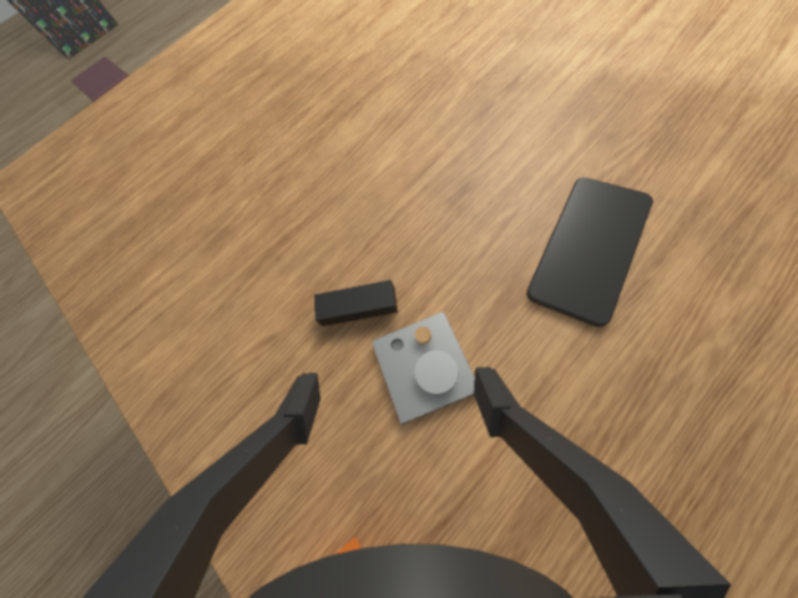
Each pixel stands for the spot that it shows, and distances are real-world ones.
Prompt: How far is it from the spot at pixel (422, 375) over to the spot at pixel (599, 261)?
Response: 19.6cm

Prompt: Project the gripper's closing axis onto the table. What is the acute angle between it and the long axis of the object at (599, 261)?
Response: 59 degrees

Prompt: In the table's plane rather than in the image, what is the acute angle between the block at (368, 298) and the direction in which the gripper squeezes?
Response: 5 degrees

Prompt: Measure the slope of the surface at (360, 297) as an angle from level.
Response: 0 degrees

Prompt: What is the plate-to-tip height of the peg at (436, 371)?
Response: 0.9cm

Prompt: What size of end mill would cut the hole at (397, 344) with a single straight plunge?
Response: 1.2cm

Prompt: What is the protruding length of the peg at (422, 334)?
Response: 0.8cm

